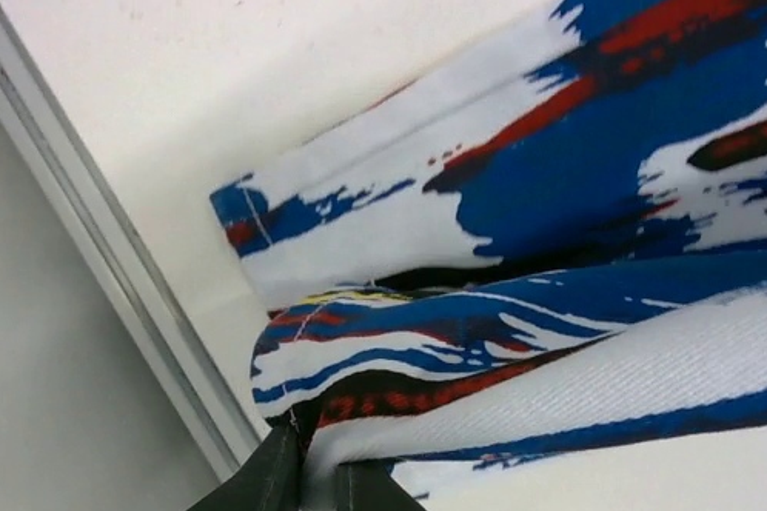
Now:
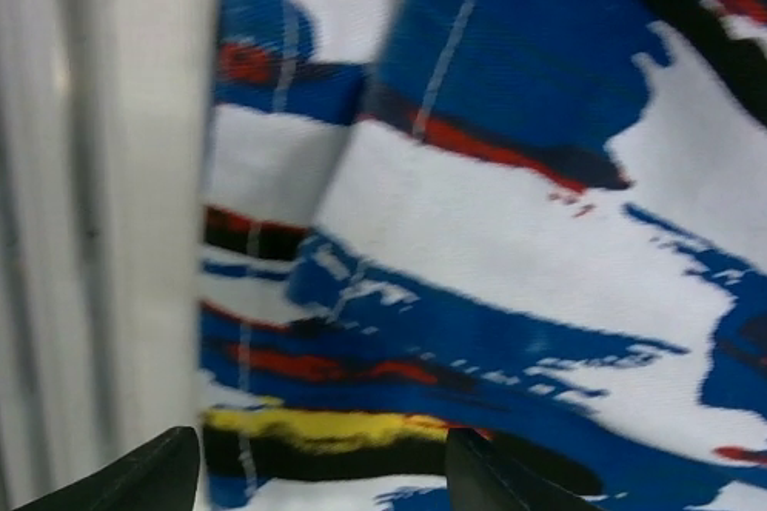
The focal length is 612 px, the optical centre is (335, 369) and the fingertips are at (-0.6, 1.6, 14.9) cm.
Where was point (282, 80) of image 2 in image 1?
[261, 228]
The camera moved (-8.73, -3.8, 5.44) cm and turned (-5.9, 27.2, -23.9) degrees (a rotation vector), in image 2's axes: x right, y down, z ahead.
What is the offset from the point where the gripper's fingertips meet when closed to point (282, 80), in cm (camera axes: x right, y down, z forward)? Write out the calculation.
Match in image 1: (261, 228)
Lens distortion: small
Without the rotation = (261, 228) rotated by (5.9, -27.2, 23.9) degrees = (22, 40)
Disparity in x = 22 - 282 = -260 px
Pixels from centre = 22 - 335 = -313 px
Depth = (focal length * move right - pixels from centre * move ahead) / disparity = (612 * (-8.73) - (-313) * 5.44) / (-260) = (-5342.76 - (-1702.72)) / (-260) = -3640.04 / (-260) = 14.0 cm
Right of the camera = (x - centre x) * depth / focal length = (282 - 335) * 14.0 / 612 = -1.2 cm
Down from the camera = (y - centre y) * depth / focal length = (80 - 369) * 14.0 / 612 = -6.6 cm
Offset = (right, down, depth) - fingertips = (-1.2, -6.6, 14.0) - (-0.6, 1.6, 14.9) = (-0.6, -8.2, -0.9) cm
Would closing now pinch that exact spot? no
